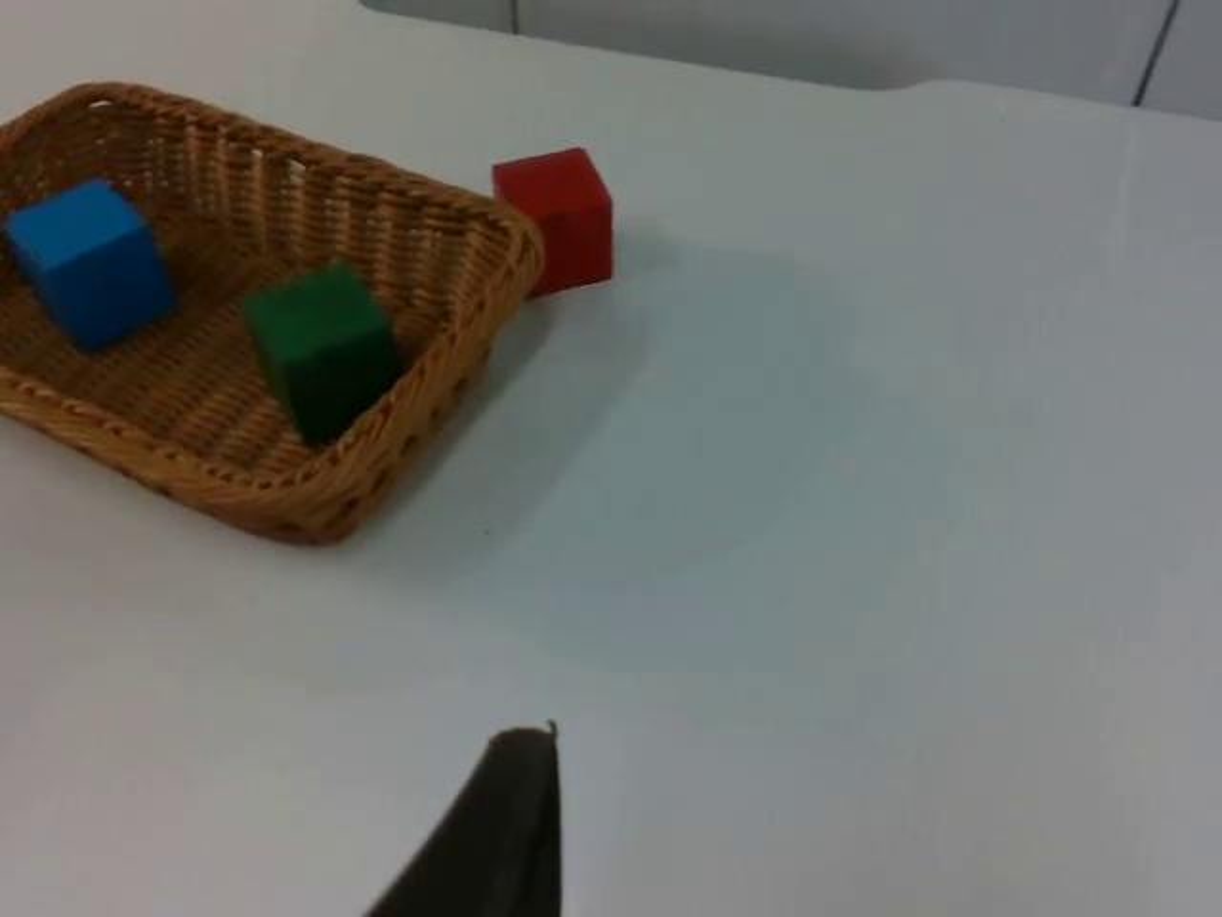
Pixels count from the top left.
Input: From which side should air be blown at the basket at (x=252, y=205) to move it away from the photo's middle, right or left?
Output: Right
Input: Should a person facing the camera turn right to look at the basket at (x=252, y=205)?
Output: Yes
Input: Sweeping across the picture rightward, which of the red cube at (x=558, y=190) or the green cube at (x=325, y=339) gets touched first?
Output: The green cube
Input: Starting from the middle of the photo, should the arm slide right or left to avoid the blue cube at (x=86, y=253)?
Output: Right
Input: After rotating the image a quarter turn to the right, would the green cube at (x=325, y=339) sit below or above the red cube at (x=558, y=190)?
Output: Above
